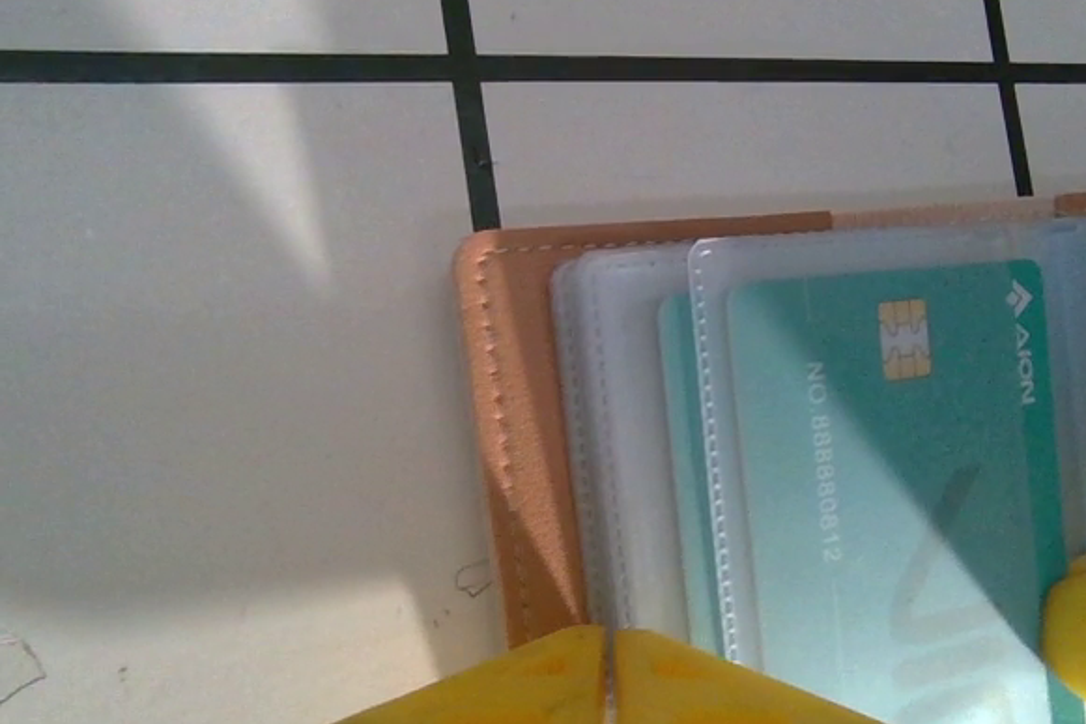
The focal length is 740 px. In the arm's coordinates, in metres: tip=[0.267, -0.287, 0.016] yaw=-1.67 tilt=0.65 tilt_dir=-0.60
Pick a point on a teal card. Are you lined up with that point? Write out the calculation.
Teal card: at (894, 410)
Where the gripper would land if it went straight down: (583, 648)
Error right in the image ≈ 0.039 m
Error up in the image ≈ 0.032 m
Image right, in the arm's axes = (cos(yaw), sin(yaw)) = (cos(-1.67), sin(-1.67)) = (-0.099, -0.995)
Image up, in the arm's axes = (-sin(yaw), cos(yaw)) = (0.995, -0.099)
Move = error right * image right + error up * image up = 0.039 * (-0.099, -0.995) + 0.032 * (0.995, -0.099) = (0.028, -0.042) m
Goal = tip + move = (0.267, -0.287) + (0.028, -0.042) = (0.295, -0.329) m
Distance to move = sqrt(0.028^2 + (-0.042)^2) = 0.050 m
Lined up (within 0.02 m)? 0.050 >= 0.02, so no
